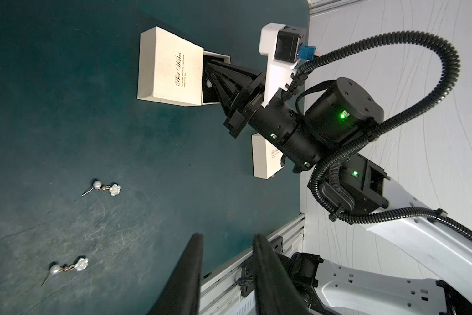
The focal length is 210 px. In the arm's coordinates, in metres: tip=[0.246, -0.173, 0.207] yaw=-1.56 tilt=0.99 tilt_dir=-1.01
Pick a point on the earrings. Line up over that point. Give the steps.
Earrings: pixel (98, 186)
Where the gripper would land: (77, 179)
Offset right in the picture ~ 0.019 m
Offset up in the picture ~ -0.010 m
Picture right, in the arm's axes = (cos(yaw), sin(yaw)) = (cos(-1.56), sin(-1.56)) = (0.011, -1.000)
Picture up, in the arm's axes = (-sin(yaw), cos(yaw)) = (1.000, 0.011)
Move = offset right * picture right + offset up * picture up = 0.019 * (0.011, -1.000) + (-0.010) * (1.000, 0.011) = (-0.010, -0.019) m
Goal = tip + move = (0.246, -0.173) + (-0.010, -0.019) = (0.236, -0.192) m
Distance to move = sqrt((-0.010)**2 + (-0.019)**2) = 0.021 m
Lined up to begin with (within 0.02 m)? 0.021 >= 0.02, so no
